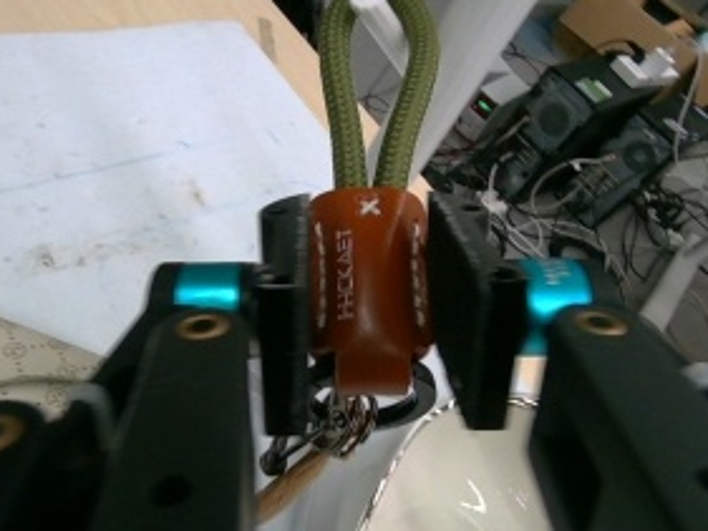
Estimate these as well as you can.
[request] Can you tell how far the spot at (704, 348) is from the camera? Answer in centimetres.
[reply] 148
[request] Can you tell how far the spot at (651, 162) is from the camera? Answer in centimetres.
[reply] 145
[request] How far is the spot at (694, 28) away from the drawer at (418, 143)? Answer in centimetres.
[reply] drawer not visible
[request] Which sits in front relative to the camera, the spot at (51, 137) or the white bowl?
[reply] white bowl
